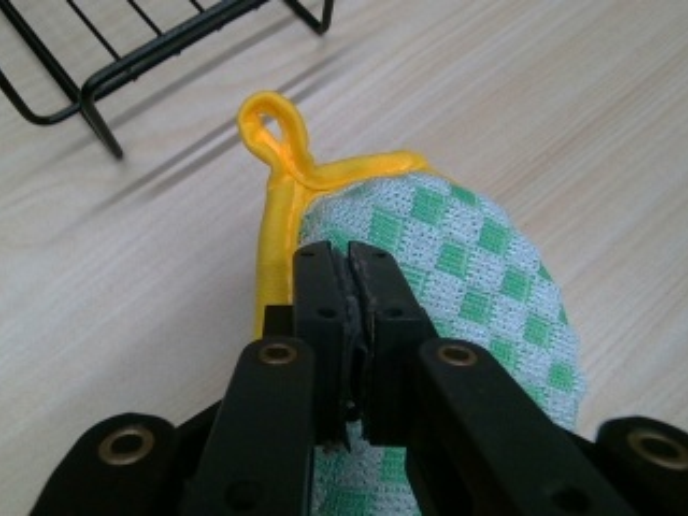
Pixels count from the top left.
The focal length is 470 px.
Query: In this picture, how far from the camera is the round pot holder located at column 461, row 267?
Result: That's 0.145 m.
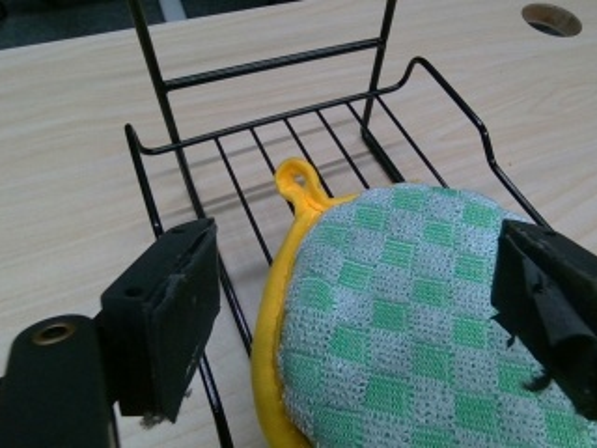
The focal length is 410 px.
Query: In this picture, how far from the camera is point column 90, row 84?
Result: That's 0.260 m.
